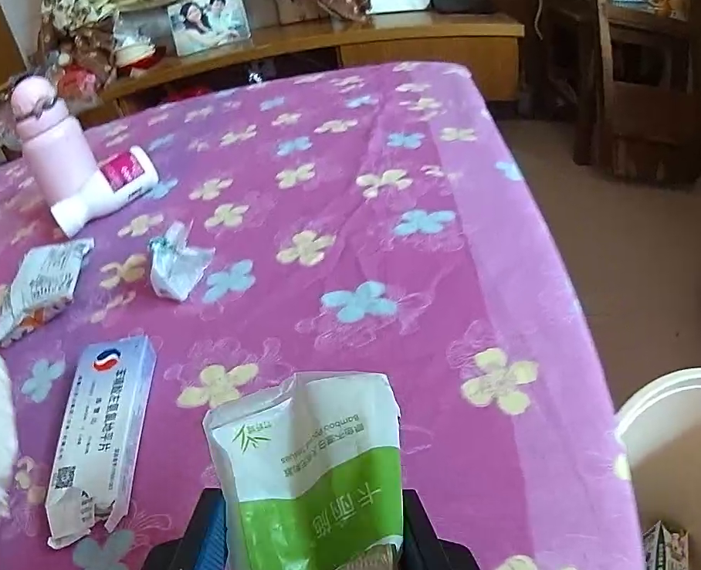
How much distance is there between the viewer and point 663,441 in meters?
0.344

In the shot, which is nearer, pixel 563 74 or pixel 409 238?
pixel 409 238

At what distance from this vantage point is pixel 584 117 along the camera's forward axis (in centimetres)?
122.5

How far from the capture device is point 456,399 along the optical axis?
220 mm

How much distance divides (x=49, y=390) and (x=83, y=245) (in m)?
0.167

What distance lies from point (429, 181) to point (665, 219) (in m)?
1.042

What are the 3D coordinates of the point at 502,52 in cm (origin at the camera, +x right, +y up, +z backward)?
(45.4, 70.5, -125.0)

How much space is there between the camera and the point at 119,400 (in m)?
0.221

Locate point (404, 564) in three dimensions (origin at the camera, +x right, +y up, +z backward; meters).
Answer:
(0.013, -0.058, -0.087)

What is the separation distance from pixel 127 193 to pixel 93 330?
0.608 ft

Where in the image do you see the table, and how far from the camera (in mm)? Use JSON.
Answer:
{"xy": [528, 267], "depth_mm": 289}

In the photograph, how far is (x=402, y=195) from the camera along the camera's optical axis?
1.218 feet

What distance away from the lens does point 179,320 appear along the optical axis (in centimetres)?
29.4

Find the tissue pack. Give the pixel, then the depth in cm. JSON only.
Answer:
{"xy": [320, 498], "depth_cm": 10.3}

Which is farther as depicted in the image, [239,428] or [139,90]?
[139,90]

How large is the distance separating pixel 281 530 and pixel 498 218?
0.936 feet

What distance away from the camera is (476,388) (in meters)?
0.223

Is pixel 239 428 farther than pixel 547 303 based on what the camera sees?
No

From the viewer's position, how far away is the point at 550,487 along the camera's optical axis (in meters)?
0.178
